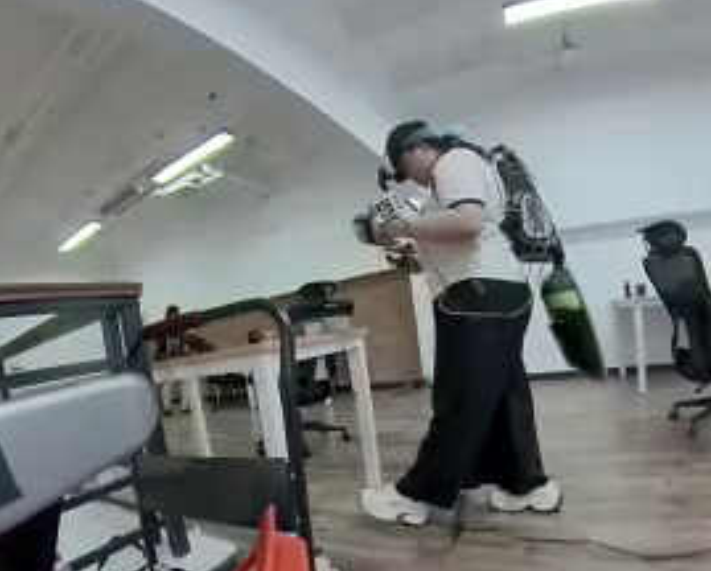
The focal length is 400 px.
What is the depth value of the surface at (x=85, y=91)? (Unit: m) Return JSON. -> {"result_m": 3.21}
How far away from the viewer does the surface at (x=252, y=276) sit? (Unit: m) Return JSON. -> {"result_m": 5.51}
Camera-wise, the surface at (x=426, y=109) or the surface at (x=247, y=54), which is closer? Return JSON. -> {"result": "surface at (x=247, y=54)"}
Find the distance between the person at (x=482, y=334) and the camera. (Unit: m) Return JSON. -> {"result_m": 1.40}
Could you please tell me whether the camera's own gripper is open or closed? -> Can't tell; no jaws clearly visible
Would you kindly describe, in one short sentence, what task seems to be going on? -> Someone wearing a backpack seems to be operating or carrying handheld equipment while looking down at it.
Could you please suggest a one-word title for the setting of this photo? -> Office
